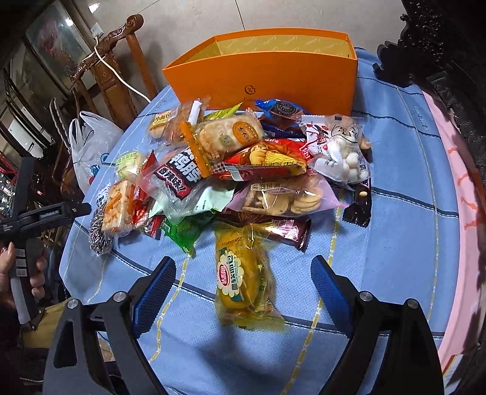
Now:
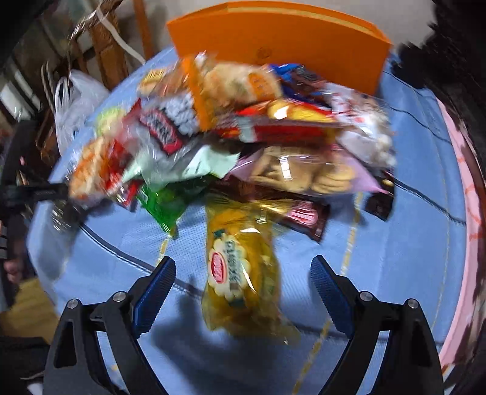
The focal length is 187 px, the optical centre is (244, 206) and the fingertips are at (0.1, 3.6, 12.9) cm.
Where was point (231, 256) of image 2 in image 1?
[231, 266]
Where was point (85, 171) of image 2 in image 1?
[114, 209]
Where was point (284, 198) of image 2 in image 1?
[271, 219]
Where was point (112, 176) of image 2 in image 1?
[138, 213]
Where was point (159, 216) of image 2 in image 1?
[180, 241]
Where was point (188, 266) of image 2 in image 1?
[204, 277]
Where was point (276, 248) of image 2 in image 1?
[270, 259]
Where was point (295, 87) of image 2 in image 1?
[277, 122]
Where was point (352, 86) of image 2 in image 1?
[328, 108]
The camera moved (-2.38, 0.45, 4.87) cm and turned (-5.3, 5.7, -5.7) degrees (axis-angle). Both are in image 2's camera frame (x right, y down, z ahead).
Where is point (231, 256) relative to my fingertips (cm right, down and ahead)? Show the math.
In image 1: (231, 266)
Lens distortion: too large to triangulate
Depth ≈ 11.5 cm
Right of the camera = (x − centre x) × depth / focal length = (231 − 244) × 11.5 / 187 = -0.8 cm
Down from the camera = (y − centre y) × depth / focal length = (256 − 206) × 11.5 / 187 = 3.1 cm
Offset = (right, down, depth) − fingertips = (-0.8, 3.1, 11.5) − (0.1, 3.6, 12.9) = (-0.9, -0.5, -1.4) cm
Between the fingers? yes
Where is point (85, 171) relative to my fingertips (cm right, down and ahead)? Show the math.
In image 1: (114, 209)
Lens distortion: too large to triangulate
Depth ≈ 15.7 cm
Right of the camera ≈ -18.5 cm
Down from the camera ≈ -4.0 cm
Offset = (right, down, depth) − fingertips = (-18.5, -4.0, 15.7) − (0.1, 3.6, 12.9) = (-18.6, -7.6, 2.8) cm
Between the fingers? no
